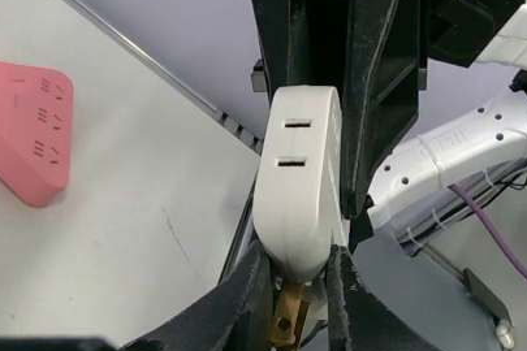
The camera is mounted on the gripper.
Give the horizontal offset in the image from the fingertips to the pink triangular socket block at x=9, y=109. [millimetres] 253 mm left or so.
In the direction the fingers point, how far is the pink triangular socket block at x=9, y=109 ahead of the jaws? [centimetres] 22.9 cm.
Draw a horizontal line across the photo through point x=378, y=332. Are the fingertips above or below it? In the photo, the fingertips are above point x=378, y=332.
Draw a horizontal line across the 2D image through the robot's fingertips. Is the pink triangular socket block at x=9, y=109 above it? Yes.
